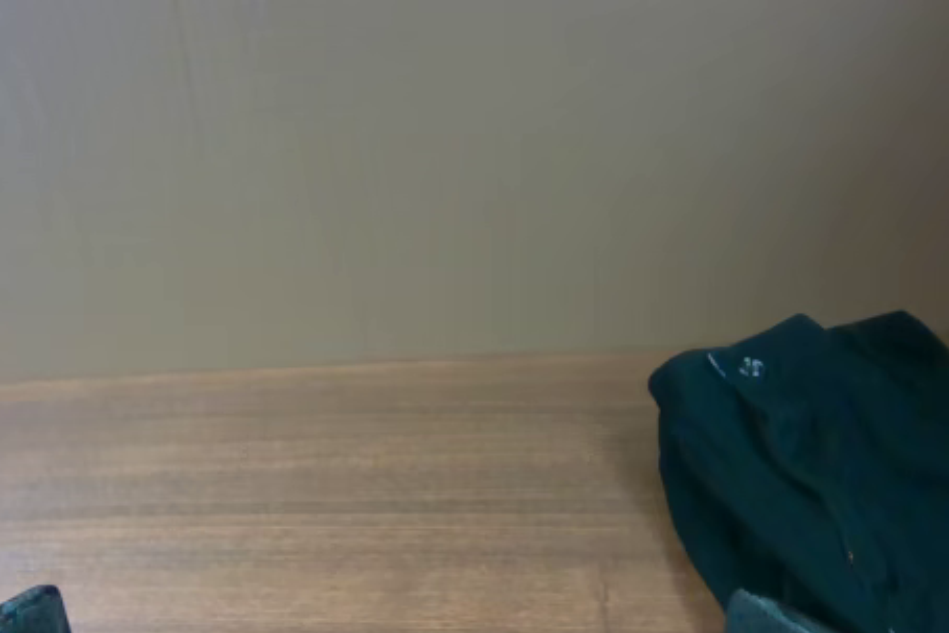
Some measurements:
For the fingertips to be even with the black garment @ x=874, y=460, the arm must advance 22 cm.
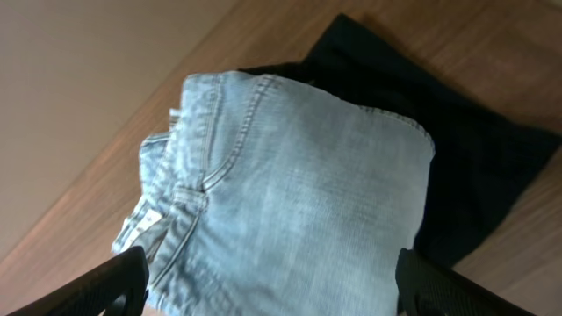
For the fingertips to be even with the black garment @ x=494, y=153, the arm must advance 13 cm.
